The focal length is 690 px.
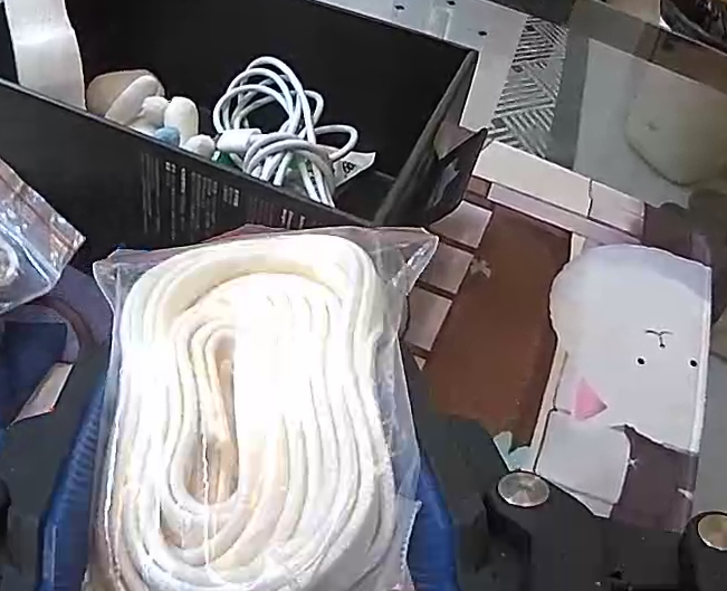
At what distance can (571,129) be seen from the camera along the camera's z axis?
1.235ft

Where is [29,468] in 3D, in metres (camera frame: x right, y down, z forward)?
(-0.044, 0.025, 0.083)

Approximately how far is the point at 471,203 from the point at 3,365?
208 millimetres

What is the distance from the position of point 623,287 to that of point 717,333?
5.1cm

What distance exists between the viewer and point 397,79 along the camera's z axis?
10.66 inches

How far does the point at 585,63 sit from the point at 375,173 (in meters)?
0.24

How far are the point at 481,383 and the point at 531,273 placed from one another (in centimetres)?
6.5

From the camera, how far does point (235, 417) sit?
10.6 centimetres

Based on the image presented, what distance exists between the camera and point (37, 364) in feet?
0.69

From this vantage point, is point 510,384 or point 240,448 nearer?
point 240,448

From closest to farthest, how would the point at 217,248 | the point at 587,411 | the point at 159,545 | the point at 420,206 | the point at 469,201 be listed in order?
1. the point at 159,545
2. the point at 217,248
3. the point at 420,206
4. the point at 587,411
5. the point at 469,201

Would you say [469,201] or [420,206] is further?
[469,201]

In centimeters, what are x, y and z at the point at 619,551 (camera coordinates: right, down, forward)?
(3.4, 3.4, 8.1)

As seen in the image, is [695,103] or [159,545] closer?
[159,545]

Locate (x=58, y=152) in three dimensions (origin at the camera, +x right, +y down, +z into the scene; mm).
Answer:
(-96, -44, 197)

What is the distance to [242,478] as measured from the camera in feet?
0.32

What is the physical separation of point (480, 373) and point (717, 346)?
0.390ft

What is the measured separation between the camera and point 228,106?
0.28 m

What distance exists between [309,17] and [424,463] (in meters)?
0.22

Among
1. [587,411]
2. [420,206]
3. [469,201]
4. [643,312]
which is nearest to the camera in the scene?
[420,206]

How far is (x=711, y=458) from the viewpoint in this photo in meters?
0.23

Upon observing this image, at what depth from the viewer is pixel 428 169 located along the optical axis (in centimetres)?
21.4

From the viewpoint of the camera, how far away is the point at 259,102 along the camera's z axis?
0.913 feet
